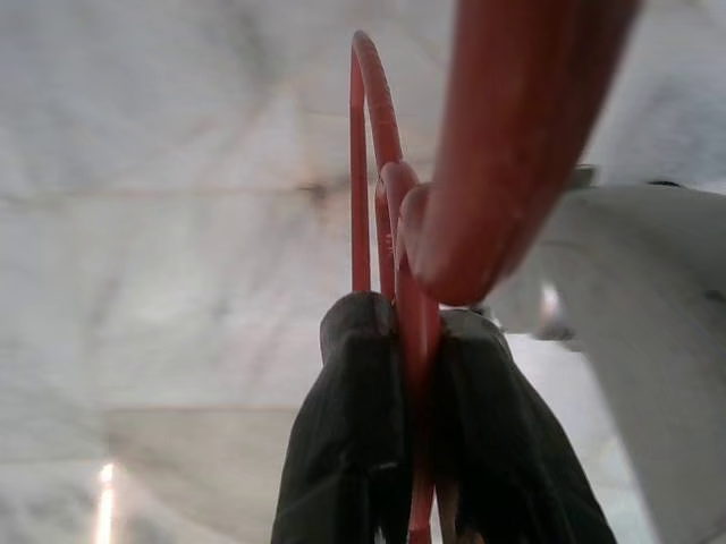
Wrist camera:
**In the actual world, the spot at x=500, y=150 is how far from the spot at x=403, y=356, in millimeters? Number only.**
37

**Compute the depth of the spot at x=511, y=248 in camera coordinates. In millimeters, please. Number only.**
80

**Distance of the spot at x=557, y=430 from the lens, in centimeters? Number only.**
6.5

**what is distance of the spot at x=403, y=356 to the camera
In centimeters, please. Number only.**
7.4

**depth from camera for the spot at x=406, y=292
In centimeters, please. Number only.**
7.7

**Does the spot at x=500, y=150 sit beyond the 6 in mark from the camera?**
no

